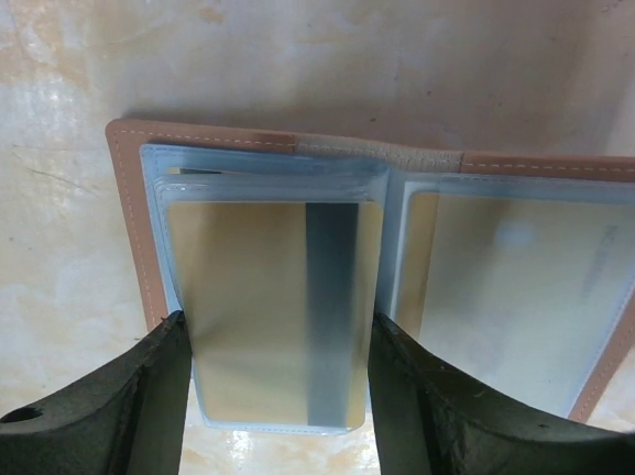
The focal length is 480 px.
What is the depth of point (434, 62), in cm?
13.9
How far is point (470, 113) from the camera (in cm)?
14.7
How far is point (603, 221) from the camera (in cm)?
12.0
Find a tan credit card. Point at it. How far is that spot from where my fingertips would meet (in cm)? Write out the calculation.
Where the fingertips would meet: pixel (280, 325), depth ≈ 14.9 cm
Tan credit card: pixel (521, 266), depth ≈ 12.9 cm
Ahead = object depth - fingertip depth = 12.9 - 14.9 = -2.0 cm
Right of the fingertips ≈ 6.6 cm
Down from the fingertips ≈ -1.9 cm
Distance = √(ahead² + right² + down²) = √((-2.0)² + 6.6² + (-1.9)²) = 7.2 cm
